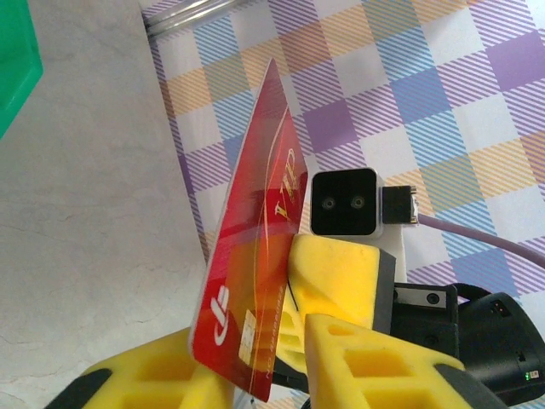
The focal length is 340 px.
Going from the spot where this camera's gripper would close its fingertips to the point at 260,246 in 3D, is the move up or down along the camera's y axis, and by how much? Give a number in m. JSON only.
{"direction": "up", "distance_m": 0.024}

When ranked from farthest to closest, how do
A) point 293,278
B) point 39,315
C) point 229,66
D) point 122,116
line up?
point 229,66
point 122,116
point 39,315
point 293,278

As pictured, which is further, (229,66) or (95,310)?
(229,66)

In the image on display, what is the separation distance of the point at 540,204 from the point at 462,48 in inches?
12.50

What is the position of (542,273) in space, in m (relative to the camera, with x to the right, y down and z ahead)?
(0.473, 0.116, 0.570)

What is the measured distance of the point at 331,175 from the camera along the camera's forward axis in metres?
0.213

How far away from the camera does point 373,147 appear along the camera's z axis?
0.647 metres

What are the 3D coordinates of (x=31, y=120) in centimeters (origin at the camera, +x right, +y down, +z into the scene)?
(-23.0, -8.3, 32.3)

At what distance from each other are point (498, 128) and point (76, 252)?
69.4 centimetres

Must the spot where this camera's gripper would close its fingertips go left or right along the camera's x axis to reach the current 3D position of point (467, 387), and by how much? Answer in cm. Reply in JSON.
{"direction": "right", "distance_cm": 3.3}

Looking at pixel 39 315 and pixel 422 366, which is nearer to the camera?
pixel 422 366

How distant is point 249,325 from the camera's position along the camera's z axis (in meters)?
0.079

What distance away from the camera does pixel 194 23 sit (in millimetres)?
739

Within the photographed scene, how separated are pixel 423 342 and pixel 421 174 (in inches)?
20.81

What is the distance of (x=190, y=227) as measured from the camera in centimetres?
60.9

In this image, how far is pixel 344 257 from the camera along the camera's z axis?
0.394 ft

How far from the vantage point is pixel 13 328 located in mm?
249

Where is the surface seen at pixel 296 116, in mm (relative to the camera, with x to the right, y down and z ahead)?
(60, -183, 684)

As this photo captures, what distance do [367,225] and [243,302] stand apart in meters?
0.138

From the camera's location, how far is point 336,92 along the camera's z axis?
2.201ft

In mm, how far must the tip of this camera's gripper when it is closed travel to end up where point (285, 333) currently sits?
43

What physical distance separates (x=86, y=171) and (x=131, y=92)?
219 mm

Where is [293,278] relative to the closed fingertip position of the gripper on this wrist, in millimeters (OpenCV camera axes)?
(8, -10, 22)

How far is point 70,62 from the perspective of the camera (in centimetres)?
40.8

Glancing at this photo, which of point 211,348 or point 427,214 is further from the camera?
point 427,214

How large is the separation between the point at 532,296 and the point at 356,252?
63.3cm

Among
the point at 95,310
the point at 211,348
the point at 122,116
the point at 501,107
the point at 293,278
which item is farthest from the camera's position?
the point at 501,107
